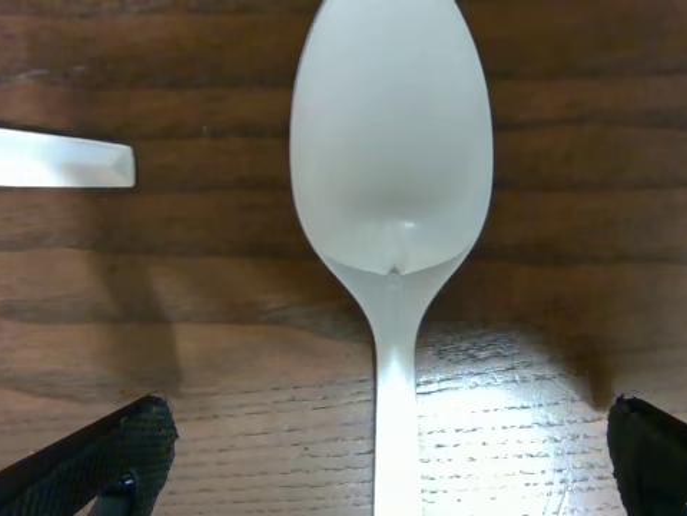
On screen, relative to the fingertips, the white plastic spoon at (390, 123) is higher.
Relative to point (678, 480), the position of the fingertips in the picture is higher.
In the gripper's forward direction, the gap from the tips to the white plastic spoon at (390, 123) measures 1.3 centimeters.
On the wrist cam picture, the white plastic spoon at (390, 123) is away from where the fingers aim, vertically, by 5.7 centimeters up.
